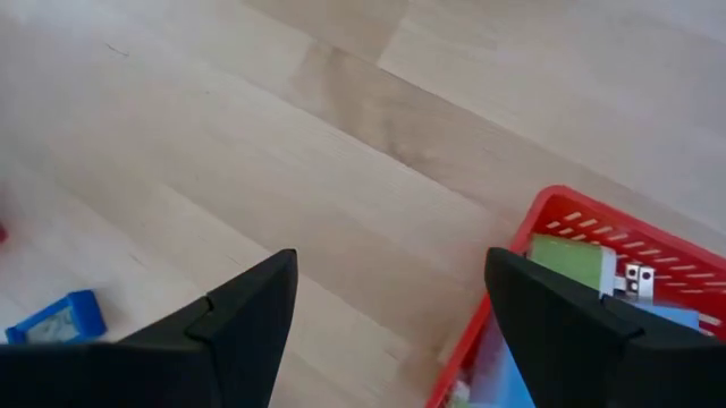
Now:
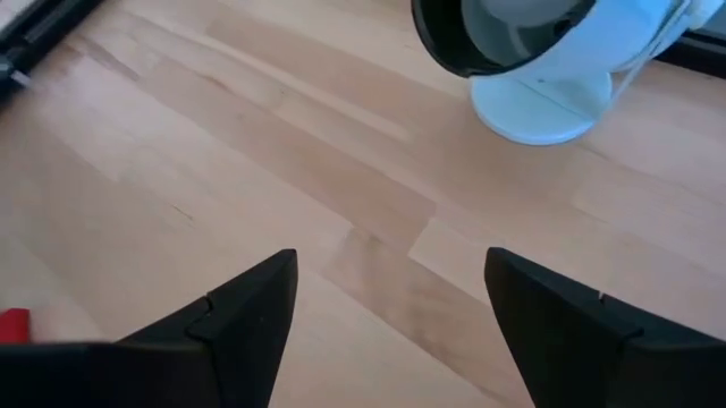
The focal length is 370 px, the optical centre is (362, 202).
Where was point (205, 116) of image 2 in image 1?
out of view
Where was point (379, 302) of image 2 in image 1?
[348, 119]
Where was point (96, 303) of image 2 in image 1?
[42, 159]
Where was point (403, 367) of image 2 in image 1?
[377, 182]
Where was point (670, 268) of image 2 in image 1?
[676, 44]
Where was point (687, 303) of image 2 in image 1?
[688, 81]
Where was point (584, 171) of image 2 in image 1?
out of view
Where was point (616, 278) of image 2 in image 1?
[612, 63]
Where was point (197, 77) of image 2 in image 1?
out of view
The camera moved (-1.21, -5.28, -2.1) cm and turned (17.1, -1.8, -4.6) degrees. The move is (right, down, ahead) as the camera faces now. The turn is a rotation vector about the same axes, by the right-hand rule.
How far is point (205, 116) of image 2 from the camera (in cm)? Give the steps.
In image 1: out of view, so can't triangulate
Estimated depth ≈ 36.9 cm
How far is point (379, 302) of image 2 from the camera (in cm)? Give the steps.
In image 1: (348, 119)
Lens distortion: small
Without the rotation = (348, 119) rotated by (-17.1, 1.8, 4.6) degrees = (362, 230)
Shift in y = 230 - 302 = -72 px
Pixels from centre = 230 - 202 = 28 px
Depth = (focal length × move down - pixels from centre × move ahead) / shift = (370 × (-5.28) - 28 × (-2.1)) / (-72) = (-1953.6 - (-58.8)) / (-72) = -1894.8 / (-72) = 26.3 cm
